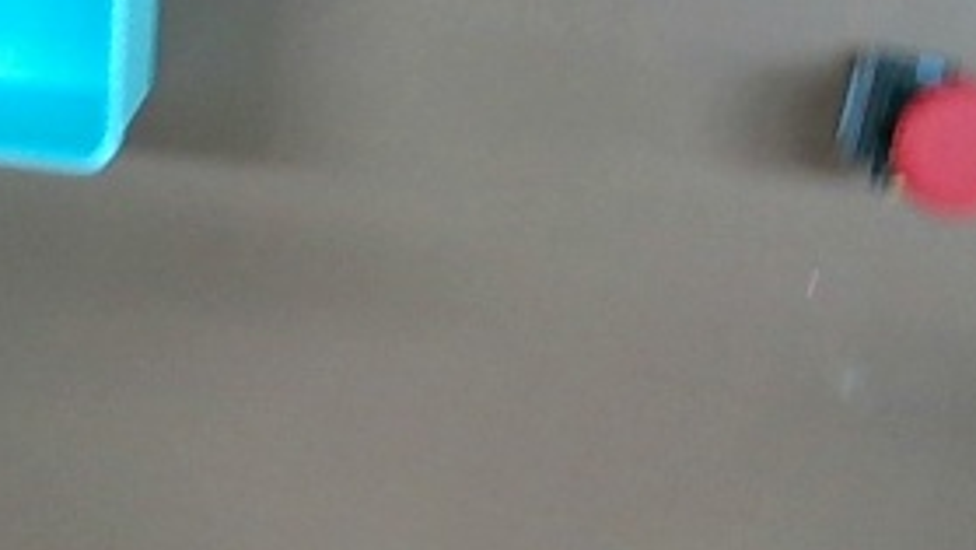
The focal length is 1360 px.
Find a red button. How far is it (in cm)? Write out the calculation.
Pixel: (963, 134)
Edges: (960, 82), (960, 215)
Apparent size = 215 - 82 = 133 px
Physical size ≈ 3.8 cm
Depth = focal length × physical size / apparent size = 1360 × 3.8 / 133 = 38.9 cm
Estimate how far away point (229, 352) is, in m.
0.471
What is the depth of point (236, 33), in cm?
44.8
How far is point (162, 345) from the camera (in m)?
0.471
